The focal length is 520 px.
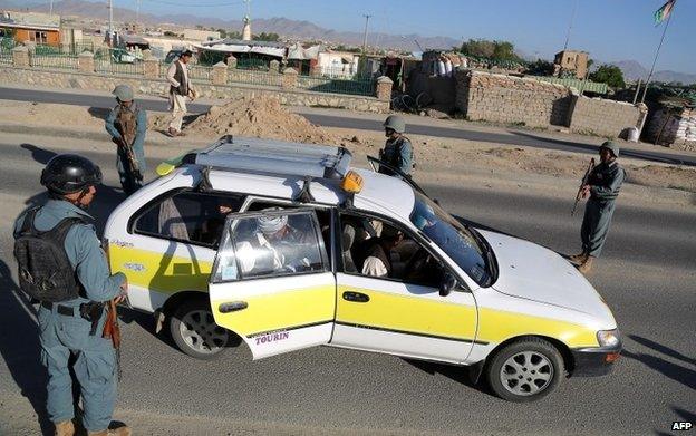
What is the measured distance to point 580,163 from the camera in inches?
634

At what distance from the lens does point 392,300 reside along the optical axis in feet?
14.0

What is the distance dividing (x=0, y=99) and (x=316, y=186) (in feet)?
62.1

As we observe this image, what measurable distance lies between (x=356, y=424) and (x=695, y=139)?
990 inches

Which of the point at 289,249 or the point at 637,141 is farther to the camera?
the point at 637,141

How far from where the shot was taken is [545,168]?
14828mm

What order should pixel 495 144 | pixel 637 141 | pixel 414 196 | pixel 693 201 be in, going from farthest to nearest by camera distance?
pixel 637 141 → pixel 495 144 → pixel 693 201 → pixel 414 196

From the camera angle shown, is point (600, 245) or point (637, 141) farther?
point (637, 141)

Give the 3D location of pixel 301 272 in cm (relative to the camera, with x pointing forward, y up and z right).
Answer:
(417, -44, -37)

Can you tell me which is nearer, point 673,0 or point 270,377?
point 270,377

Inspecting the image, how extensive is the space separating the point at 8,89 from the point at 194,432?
80.8ft

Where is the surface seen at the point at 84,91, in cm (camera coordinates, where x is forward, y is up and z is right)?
(2461, 594, -1243)

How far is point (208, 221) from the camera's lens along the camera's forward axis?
455 centimetres

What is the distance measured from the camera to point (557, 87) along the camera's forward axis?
25.5m

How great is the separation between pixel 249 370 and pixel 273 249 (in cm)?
123

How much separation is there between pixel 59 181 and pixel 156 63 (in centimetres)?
2632

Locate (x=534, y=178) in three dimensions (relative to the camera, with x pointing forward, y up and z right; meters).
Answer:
(13.48, 1.01, 4.83)

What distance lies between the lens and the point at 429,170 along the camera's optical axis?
13.5m

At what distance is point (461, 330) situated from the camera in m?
4.27

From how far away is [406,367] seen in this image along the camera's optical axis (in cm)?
486

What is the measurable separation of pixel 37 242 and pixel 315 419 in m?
2.37

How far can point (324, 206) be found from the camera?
14.1 ft

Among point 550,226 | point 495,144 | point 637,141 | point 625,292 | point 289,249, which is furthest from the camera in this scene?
point 637,141
